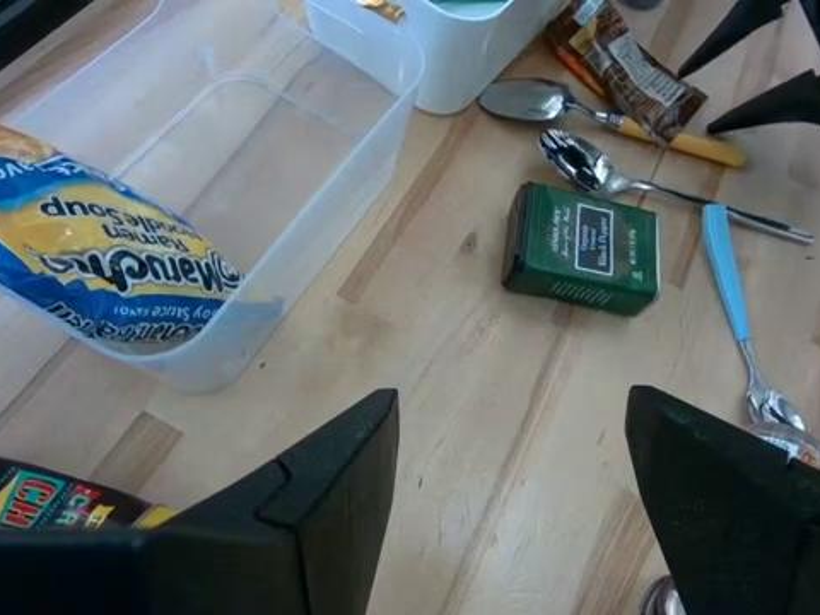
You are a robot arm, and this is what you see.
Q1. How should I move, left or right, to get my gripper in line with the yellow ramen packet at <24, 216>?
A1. left

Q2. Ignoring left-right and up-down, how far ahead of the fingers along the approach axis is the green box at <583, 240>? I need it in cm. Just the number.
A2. 20.2

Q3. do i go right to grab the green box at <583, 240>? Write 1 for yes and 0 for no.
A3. 1

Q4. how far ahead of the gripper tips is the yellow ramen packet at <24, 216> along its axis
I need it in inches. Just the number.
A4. 3.2

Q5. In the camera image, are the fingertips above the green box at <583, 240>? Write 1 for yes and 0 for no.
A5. 0

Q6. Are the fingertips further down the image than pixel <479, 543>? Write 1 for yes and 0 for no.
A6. 0

